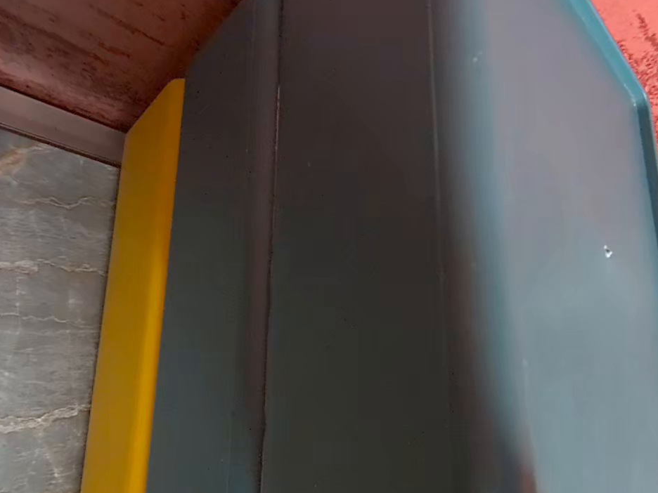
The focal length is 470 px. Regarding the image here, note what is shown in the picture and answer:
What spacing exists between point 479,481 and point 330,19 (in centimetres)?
12.7

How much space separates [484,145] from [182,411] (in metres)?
0.13

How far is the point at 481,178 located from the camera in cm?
10.2

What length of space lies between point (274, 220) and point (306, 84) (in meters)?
0.04

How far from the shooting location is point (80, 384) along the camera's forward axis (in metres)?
0.24

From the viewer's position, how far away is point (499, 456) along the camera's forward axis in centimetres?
8.3

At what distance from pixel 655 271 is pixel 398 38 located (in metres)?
0.16

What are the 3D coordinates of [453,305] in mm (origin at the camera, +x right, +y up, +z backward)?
(25, -11, -94)

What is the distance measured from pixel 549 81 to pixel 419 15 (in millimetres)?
54

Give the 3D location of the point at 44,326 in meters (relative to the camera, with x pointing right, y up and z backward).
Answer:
(-0.143, -0.039, -0.235)

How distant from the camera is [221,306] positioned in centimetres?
16.0

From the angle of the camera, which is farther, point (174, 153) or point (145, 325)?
point (174, 153)

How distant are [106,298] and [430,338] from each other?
0.21 metres

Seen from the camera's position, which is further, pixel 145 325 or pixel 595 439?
pixel 145 325

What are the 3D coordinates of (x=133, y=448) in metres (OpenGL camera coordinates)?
(-0.078, -0.076, -0.182)

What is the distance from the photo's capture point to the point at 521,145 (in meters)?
0.12

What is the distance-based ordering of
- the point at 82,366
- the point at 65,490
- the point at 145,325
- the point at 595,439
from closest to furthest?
the point at 595,439, the point at 145,325, the point at 65,490, the point at 82,366

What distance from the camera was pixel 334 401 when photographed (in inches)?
4.36

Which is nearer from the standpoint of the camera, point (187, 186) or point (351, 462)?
point (351, 462)

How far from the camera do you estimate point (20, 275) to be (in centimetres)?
23.4

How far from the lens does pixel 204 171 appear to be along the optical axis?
19.2 centimetres

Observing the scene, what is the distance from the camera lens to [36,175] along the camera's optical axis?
25.2 centimetres

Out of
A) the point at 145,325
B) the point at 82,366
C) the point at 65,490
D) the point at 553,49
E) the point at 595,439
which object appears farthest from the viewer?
the point at 82,366
